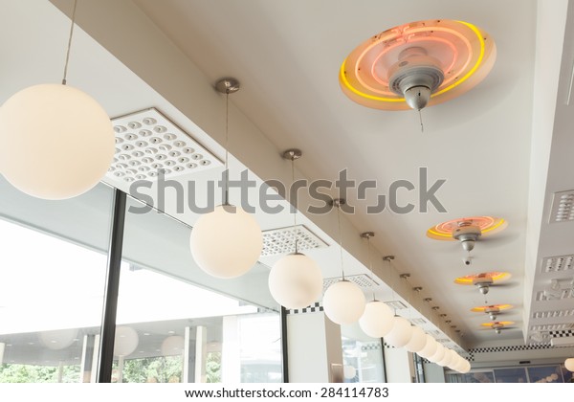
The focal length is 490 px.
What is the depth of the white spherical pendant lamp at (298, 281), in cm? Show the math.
Edges: (295, 252), (295, 309)
Actual size ≈ 23.7 cm
Size in the image = 309 − 252 = 57 px
Depth = focal length × actual size ÷ size in the image = 490 × 23.7 ÷ 57 = 203.7 cm
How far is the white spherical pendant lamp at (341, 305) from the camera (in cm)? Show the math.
Edges: (343, 280), (343, 325)
Actual size ≈ 23.8 cm
Size in the image = 325 − 280 = 45 px
Depth = focal length × actual size ÷ size in the image = 490 × 23.8 ÷ 45 = 259.2 cm
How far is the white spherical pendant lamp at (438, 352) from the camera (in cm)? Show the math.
Edges: (442, 345), (429, 361)
Actual size ≈ 26.1 cm
Size in the image = √((442 − 429)² + (361 − 345)²) = 21 px
Depth = focal length × actual size ÷ size in the image = 490 × 26.1 ÷ 21 = 609.0 cm
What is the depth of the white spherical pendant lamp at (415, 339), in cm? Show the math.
Edges: (420, 328), (410, 352)
Actual size ≈ 24.6 cm
Size in the image = √((420 − 410)² + (352 − 328)²) = 26 px
Depth = focal length × actual size ÷ size in the image = 490 × 24.6 ÷ 26 = 463.6 cm
